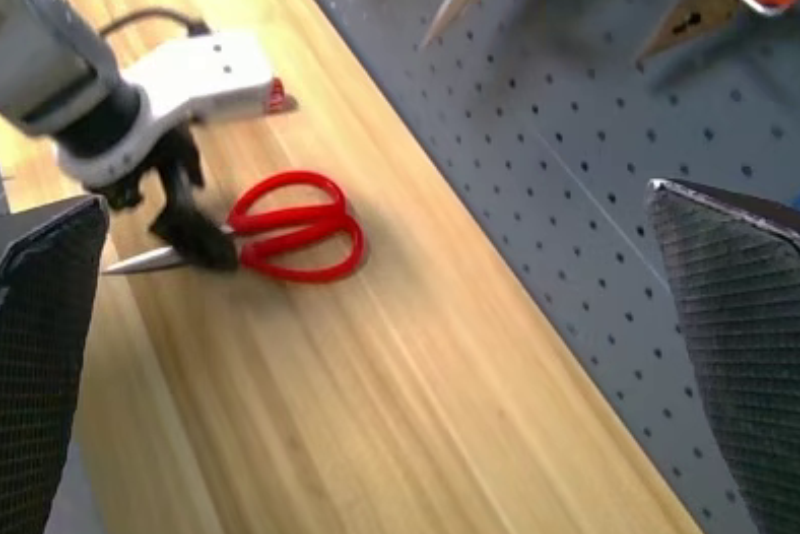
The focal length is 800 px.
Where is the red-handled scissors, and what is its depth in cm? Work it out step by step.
Position in the image: (307, 226)
Opposite edges: (239, 261), (348, 206)
Size in the image = sqrt((348 - 239)**2 + (261 - 206)**2) = 122 px
Real size ~ 8.3 cm
Distance = focal length * real size / size in the image = 800 * 8.3 / 122 = 54.4 cm
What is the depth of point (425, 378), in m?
0.475
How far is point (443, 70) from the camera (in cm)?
55.7
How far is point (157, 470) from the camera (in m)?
0.421
